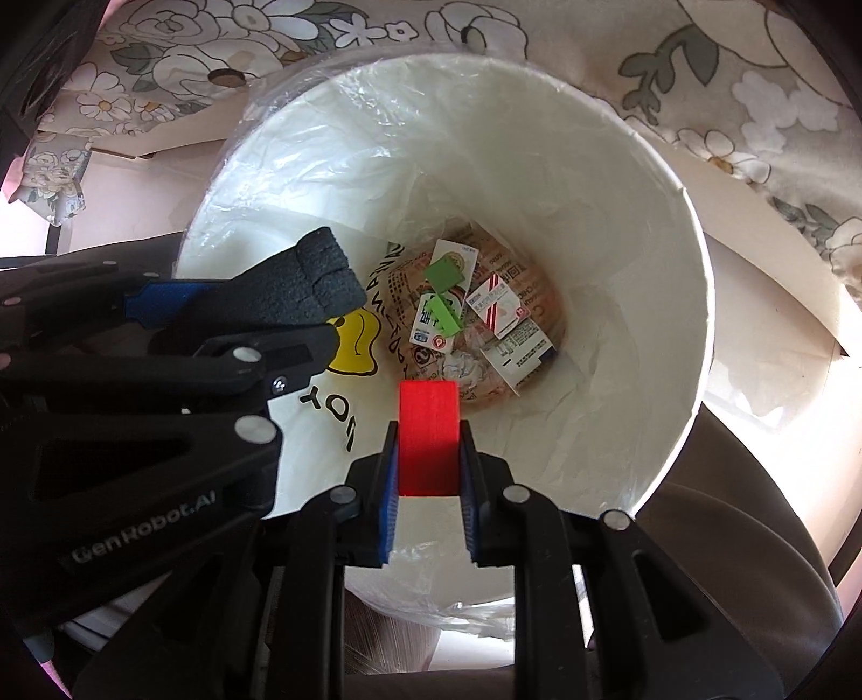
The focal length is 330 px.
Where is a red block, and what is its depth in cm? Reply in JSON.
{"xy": [429, 431], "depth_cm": 10.7}
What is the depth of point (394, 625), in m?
0.255
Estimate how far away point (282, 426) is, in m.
0.204
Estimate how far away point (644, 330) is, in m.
0.124
